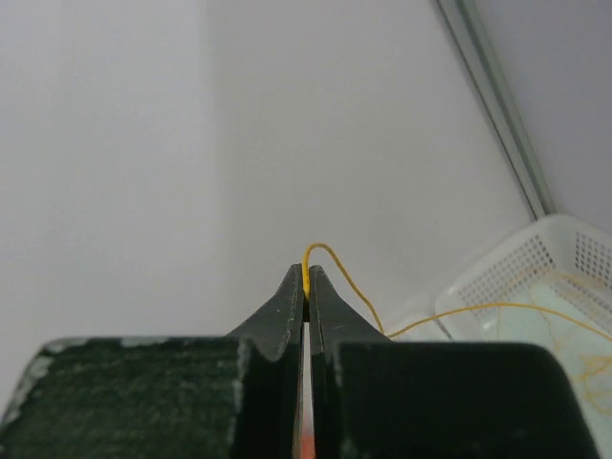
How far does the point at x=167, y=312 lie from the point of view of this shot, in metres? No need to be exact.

0.54 m

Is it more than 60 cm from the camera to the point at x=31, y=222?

no

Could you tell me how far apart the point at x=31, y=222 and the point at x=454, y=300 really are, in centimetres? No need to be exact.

62 cm

